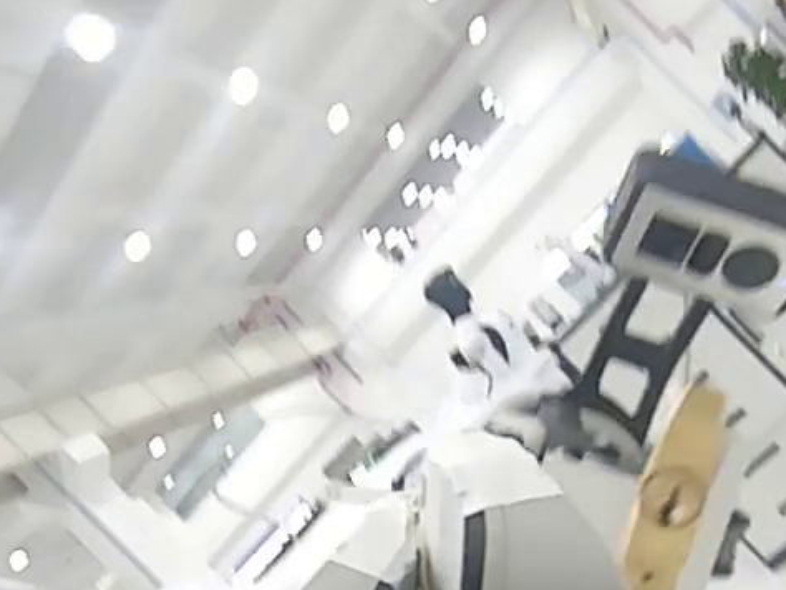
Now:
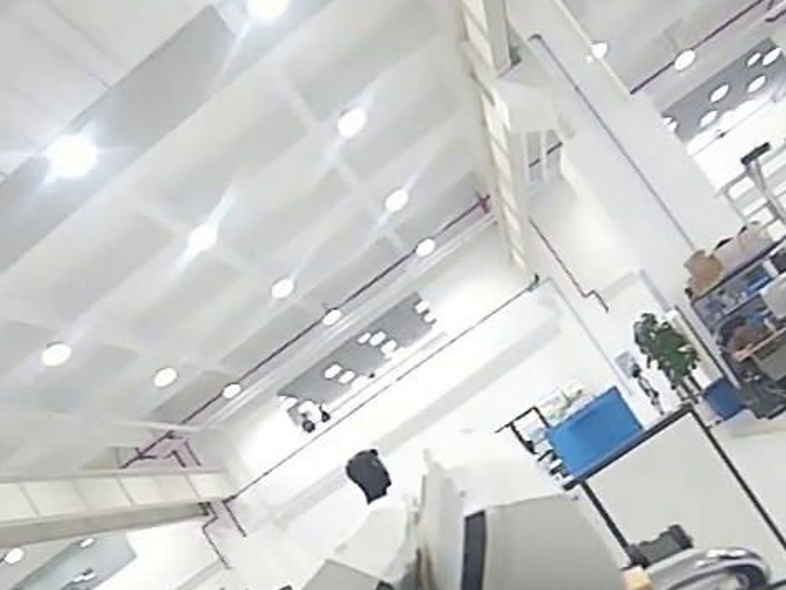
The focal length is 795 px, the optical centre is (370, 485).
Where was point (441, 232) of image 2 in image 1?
[491, 8]
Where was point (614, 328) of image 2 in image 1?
[702, 68]
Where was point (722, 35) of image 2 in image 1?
out of view
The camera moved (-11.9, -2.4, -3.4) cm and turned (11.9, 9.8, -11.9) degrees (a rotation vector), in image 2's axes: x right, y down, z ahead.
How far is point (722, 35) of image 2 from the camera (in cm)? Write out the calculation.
Same point in image 1: out of view, so can't triangulate
Depth by eye ≈ 625.2 cm
